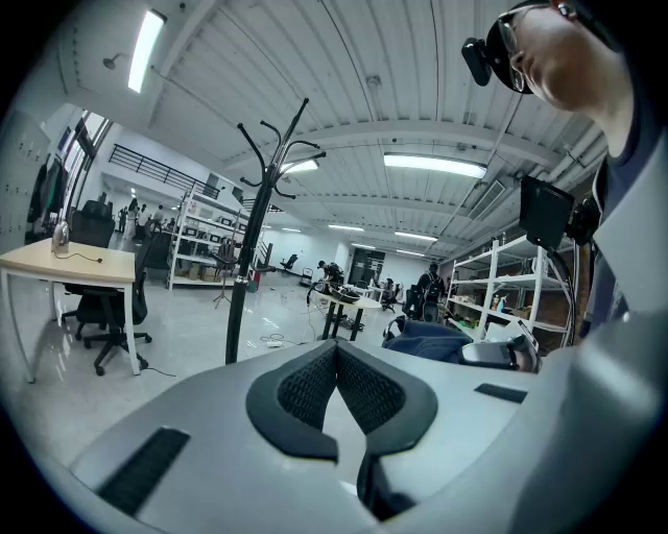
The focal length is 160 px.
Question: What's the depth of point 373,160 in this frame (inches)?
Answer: 83 in.

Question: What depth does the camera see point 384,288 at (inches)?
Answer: 199 in.

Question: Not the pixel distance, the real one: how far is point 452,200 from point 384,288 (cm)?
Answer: 334 cm.

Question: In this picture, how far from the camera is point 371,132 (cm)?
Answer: 145 cm.

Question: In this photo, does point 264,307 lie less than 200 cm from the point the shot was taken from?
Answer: No.

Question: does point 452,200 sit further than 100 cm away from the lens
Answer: Yes.

